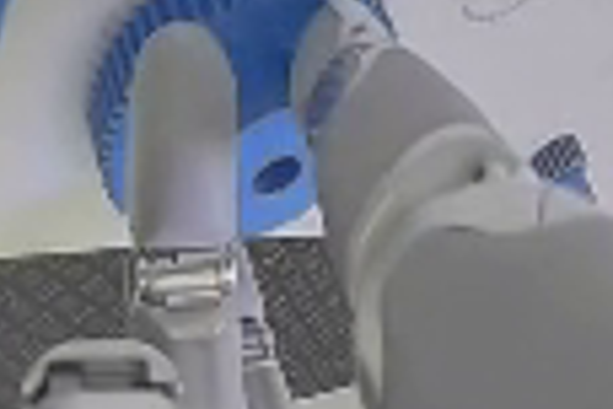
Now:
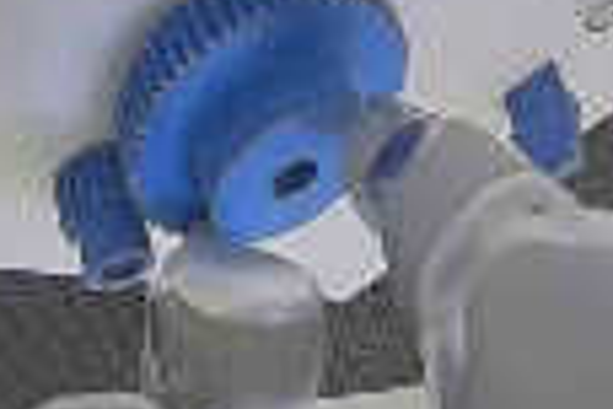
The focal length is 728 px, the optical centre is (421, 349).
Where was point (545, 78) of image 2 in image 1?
out of view
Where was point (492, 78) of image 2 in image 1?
out of view
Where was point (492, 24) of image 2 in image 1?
out of view
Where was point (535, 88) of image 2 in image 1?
out of view
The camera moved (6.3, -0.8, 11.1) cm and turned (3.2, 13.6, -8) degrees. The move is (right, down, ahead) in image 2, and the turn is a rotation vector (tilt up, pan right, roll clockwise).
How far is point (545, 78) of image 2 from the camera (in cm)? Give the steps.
Match in image 1: out of view, so can't triangulate
Estimated depth ≈ 20.8 cm
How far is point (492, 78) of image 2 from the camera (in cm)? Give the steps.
Match in image 1: out of view, so can't triangulate
Estimated depth ≈ 20.3 cm
